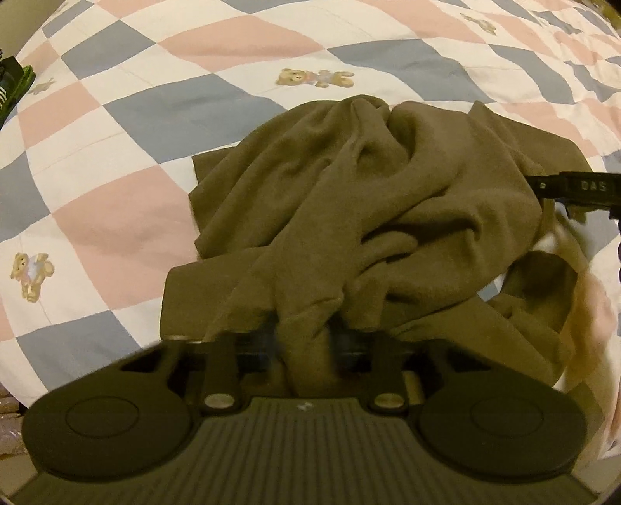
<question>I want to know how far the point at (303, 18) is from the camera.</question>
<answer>roughly 11.8 inches</answer>
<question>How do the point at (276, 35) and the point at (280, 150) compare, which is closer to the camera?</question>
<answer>the point at (280, 150)</answer>
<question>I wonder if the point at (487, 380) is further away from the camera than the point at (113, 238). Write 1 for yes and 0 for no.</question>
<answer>0</answer>
